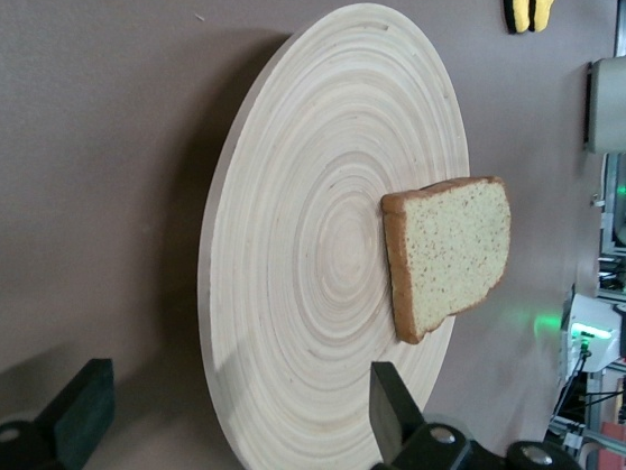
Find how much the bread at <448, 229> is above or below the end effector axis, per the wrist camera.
2.8 cm up.

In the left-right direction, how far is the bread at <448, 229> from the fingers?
14.9 cm right.

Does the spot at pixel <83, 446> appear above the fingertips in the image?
No.

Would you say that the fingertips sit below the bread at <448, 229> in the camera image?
Yes.

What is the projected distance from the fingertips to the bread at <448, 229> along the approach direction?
17.9 cm.

